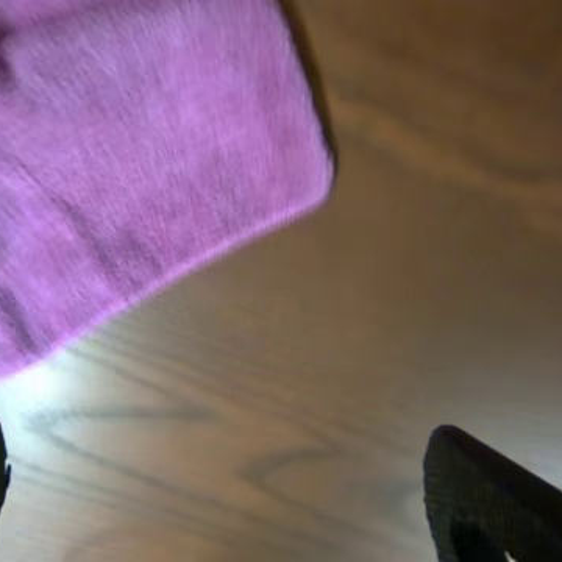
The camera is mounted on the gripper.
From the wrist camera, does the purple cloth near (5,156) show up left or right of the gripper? left
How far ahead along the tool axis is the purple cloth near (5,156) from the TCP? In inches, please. 7.4 in
